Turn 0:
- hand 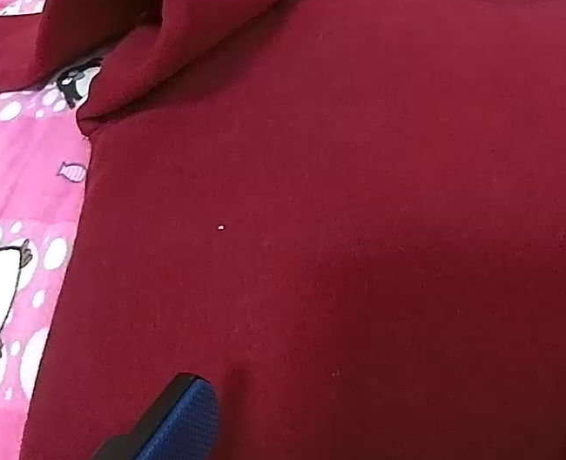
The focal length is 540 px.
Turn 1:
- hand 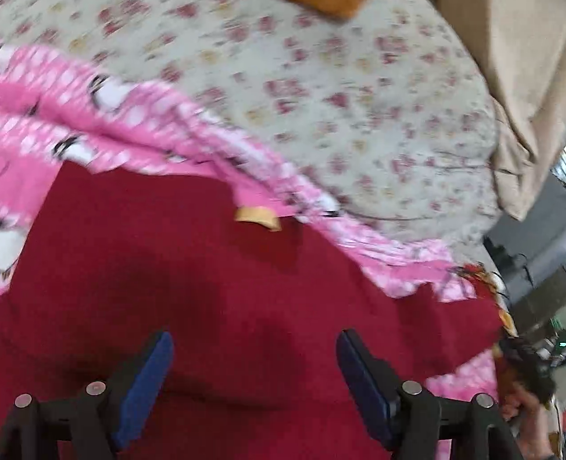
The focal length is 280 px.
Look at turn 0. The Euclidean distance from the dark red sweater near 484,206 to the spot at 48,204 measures 162 millimeters.
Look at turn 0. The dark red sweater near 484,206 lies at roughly 155 millimeters from the camera.
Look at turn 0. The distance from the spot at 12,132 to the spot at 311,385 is 205 millimeters.
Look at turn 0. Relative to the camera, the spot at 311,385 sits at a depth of 130 millimeters.
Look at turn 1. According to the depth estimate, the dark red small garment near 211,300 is 182 millimeters from the camera.
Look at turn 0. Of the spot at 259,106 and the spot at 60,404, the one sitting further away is the spot at 259,106.
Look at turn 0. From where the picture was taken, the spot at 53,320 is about 157 millimeters away.
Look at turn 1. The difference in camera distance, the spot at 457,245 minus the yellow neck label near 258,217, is 291 millimeters.
